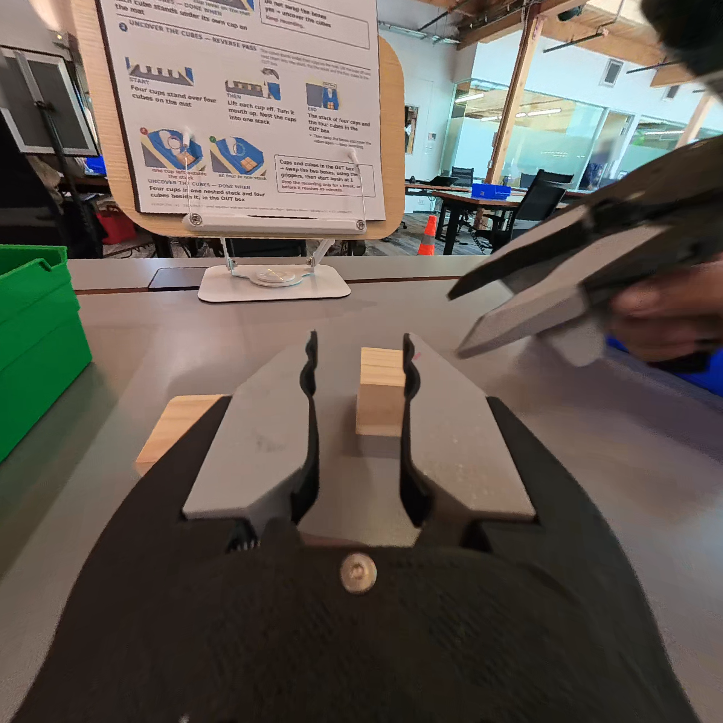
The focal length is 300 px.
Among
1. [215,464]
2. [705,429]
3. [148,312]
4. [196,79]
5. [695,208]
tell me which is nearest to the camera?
[215,464]

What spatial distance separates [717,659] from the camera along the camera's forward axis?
0.140 meters

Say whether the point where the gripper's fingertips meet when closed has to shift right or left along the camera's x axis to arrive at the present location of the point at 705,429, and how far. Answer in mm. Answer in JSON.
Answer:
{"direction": "right", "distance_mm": 315}

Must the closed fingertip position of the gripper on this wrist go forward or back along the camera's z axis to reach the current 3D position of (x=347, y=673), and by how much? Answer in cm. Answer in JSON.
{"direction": "back", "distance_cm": 11.3}

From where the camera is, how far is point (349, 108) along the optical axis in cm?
37.4

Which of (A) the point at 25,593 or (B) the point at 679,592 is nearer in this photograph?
(A) the point at 25,593

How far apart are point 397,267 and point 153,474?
63.4 centimetres

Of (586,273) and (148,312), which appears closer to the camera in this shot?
(586,273)

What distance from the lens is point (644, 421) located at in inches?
11.04

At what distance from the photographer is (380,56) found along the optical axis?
0.376m

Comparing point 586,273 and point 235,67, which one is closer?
point 586,273

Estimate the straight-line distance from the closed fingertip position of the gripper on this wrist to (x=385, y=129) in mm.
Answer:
378

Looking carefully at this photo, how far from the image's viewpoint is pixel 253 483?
6.8 centimetres

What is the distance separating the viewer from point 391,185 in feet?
1.354

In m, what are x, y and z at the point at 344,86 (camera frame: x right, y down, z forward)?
(-0.021, -0.333, 0.367)

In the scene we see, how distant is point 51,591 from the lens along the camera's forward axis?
142 millimetres

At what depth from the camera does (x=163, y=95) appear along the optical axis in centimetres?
30.9

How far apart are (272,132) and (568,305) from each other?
0.372 metres

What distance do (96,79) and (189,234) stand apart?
0.489ft

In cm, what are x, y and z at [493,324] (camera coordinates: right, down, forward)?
(7.1, -2.0, 16.4)

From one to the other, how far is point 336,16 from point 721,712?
0.618m

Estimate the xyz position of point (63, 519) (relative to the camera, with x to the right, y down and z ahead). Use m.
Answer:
(-0.166, 0.088, 0.170)

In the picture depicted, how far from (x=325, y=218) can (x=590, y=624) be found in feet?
1.336

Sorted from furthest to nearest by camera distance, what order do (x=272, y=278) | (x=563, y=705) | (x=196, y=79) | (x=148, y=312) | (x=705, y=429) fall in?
(x=272, y=278)
(x=148, y=312)
(x=196, y=79)
(x=705, y=429)
(x=563, y=705)

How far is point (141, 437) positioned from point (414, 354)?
0.715 feet

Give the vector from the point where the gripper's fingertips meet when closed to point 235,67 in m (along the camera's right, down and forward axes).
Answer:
(-0.135, -0.302, 0.173)

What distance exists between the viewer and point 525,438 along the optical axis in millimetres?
79
